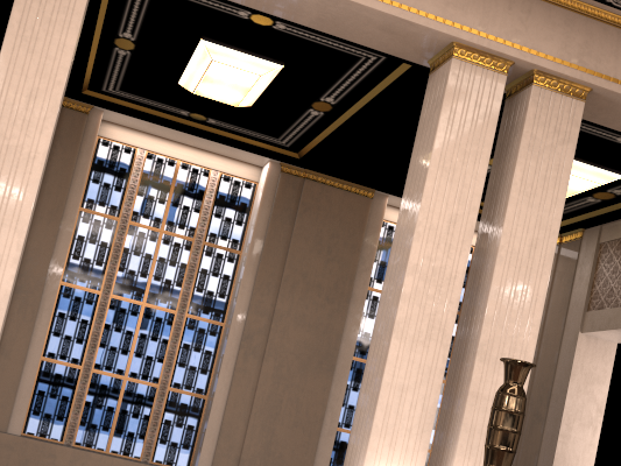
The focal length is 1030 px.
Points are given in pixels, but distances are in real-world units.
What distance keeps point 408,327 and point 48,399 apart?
8265 mm

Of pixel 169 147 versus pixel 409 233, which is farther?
pixel 169 147

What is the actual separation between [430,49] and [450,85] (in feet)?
2.13

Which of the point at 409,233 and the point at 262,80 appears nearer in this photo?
the point at 409,233

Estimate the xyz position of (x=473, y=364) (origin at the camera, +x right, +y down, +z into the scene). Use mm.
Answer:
(1847, 1486, 11588)

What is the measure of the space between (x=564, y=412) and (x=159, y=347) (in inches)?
277

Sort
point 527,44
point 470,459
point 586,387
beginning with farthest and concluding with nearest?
point 586,387 > point 527,44 > point 470,459

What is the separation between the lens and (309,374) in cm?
1791

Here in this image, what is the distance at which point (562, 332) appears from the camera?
58.5ft

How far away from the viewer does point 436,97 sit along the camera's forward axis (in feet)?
40.0

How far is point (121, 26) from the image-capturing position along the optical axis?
14.2m

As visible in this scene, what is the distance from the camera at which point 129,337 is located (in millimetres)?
17786

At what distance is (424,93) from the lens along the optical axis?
45.1 ft

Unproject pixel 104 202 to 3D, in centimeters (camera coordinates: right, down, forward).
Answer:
(-361, -53, 1804)

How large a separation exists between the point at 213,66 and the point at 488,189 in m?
4.29

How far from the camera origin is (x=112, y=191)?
1811cm

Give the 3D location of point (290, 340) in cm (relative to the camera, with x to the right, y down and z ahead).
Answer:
(-35, 189, 1791)

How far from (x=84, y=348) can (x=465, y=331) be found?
797 cm

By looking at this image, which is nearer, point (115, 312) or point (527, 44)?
point (527, 44)

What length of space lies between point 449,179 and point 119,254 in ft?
26.0

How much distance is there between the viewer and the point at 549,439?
17206 mm

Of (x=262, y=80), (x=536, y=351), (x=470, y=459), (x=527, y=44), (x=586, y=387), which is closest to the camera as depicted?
(x=470, y=459)

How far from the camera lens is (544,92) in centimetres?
1232
